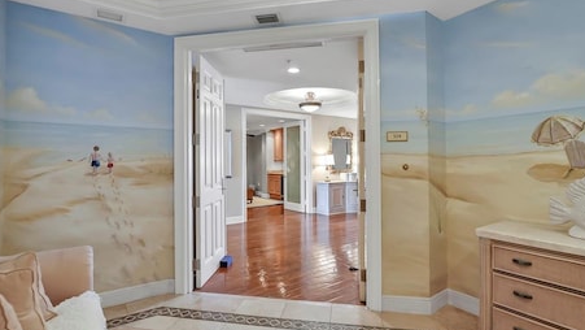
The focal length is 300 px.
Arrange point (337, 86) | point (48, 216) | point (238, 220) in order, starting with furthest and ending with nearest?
point (238, 220) > point (337, 86) > point (48, 216)

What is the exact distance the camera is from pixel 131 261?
9.16 ft

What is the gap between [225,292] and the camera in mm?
2971

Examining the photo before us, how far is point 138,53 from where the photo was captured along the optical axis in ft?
9.28

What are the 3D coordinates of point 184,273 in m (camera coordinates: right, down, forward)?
(-1.04, 1.04, 2.89)

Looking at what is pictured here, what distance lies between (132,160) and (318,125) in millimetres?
5443

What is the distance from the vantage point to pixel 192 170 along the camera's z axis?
301cm

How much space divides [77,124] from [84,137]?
12 cm

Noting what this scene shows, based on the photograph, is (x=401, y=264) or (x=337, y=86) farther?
(x=337, y=86)

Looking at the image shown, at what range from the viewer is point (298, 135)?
8017mm

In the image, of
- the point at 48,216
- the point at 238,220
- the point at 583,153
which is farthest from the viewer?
the point at 238,220

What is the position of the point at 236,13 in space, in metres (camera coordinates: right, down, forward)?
(-0.48, -1.27, 2.58)

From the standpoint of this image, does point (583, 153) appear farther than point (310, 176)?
No

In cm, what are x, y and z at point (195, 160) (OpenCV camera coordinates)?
(-97, -4, 303)

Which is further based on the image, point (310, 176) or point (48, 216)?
point (310, 176)

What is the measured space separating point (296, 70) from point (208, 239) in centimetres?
245

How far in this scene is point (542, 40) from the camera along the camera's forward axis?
88.2 inches

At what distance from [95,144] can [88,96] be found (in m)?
0.42

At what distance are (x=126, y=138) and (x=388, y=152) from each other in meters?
2.35

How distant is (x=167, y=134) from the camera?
2.92m

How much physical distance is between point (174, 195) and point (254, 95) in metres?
3.13

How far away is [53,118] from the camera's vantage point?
253cm

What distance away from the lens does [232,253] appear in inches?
169
